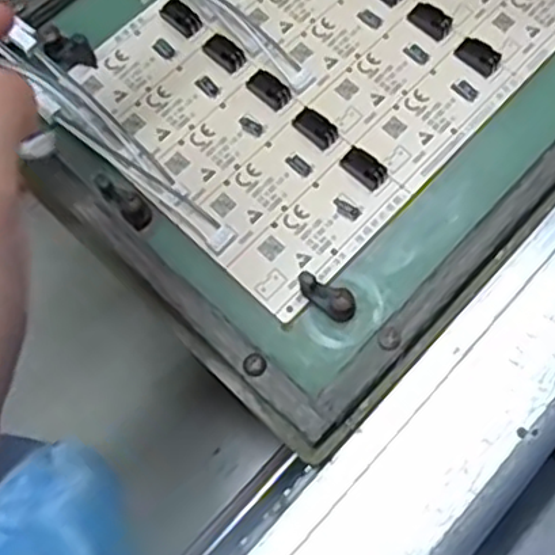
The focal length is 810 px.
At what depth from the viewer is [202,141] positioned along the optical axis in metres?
0.30

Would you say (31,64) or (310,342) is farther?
(31,64)

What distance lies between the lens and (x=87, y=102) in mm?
298

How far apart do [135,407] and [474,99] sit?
0.682 feet

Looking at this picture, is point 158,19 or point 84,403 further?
point 84,403

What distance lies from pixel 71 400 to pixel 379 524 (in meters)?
0.18

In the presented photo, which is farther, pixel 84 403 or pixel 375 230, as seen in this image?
pixel 84 403

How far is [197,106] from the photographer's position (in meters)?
0.30

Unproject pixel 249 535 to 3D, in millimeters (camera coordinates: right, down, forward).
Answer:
(-8, 80, 259)

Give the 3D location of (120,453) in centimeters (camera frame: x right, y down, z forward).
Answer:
(-7.0, 7.8, 37.5)

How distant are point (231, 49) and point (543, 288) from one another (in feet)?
0.48

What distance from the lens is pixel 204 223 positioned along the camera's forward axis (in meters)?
0.29

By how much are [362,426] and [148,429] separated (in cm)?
15.3

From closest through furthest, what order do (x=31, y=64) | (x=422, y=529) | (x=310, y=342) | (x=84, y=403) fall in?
(x=422, y=529) < (x=310, y=342) < (x=31, y=64) < (x=84, y=403)

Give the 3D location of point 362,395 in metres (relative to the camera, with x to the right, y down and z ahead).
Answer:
(0.027, 0.037, 0.255)

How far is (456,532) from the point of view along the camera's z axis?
0.24m

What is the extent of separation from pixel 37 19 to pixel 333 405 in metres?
0.19

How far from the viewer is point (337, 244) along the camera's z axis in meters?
0.28

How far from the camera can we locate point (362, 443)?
0.830 ft

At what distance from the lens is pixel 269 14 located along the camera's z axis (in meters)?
0.31

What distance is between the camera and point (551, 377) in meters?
0.25

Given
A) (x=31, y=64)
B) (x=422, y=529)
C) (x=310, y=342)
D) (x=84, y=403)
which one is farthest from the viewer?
(x=84, y=403)
